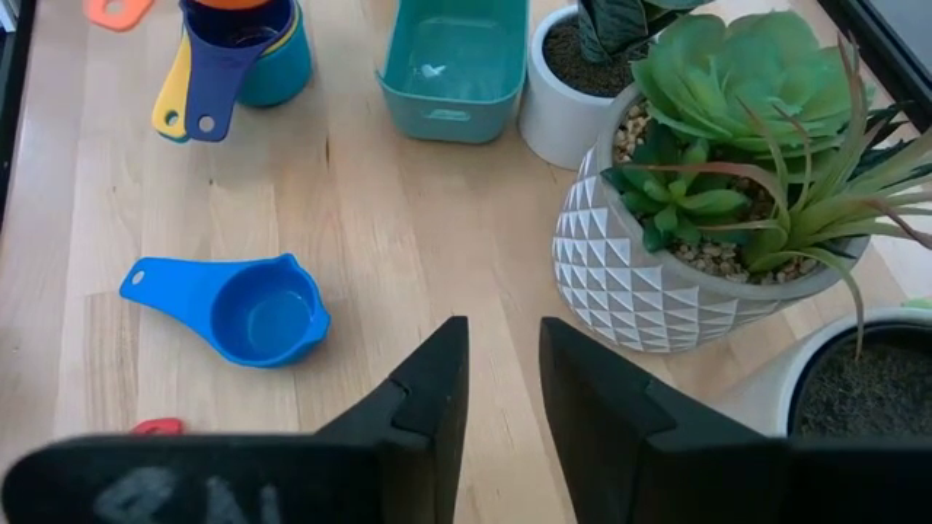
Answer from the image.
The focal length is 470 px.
Input: What's the forward offset of the blue cup from the fingertips along the tool axis, in cm?
Output: 17.1
Input: Is the gripper to the left of the blue cup in the image?
Output: no
